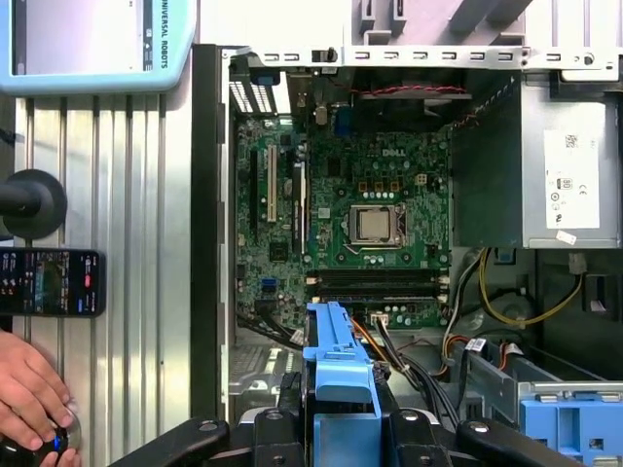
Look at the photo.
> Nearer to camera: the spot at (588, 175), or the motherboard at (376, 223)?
The spot at (588, 175)
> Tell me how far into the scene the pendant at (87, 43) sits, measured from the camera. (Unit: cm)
43 cm
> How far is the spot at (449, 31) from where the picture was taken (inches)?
18 in
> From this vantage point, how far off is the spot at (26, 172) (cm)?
45 cm
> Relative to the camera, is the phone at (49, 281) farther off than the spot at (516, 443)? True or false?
True
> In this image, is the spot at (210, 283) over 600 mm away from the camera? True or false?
False
